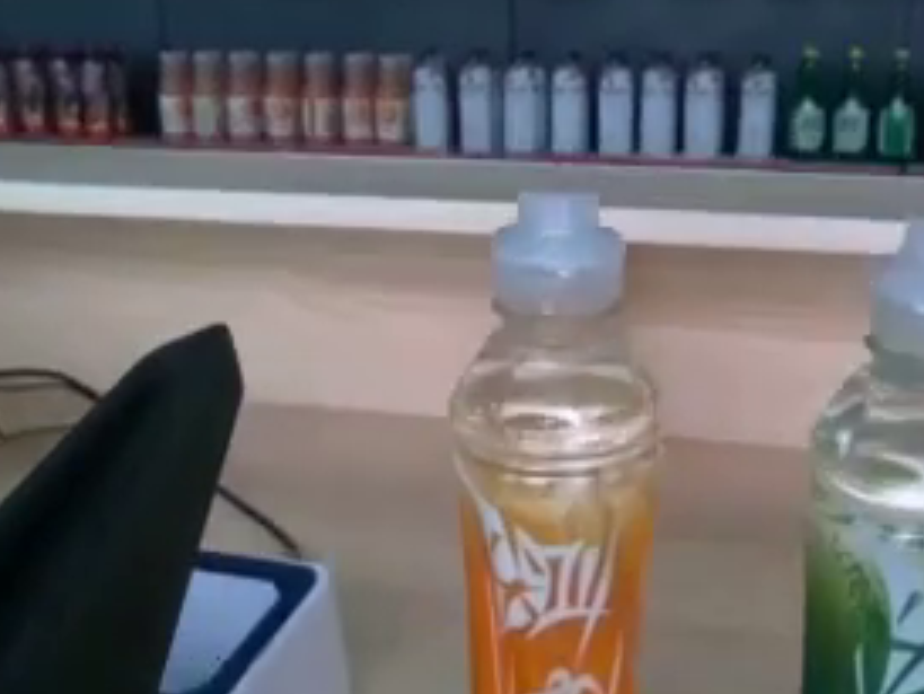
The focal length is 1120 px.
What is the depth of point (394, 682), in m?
0.490
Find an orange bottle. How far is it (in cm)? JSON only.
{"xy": [553, 573], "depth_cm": 33.7}
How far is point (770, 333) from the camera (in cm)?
69.8
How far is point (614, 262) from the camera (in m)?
0.320
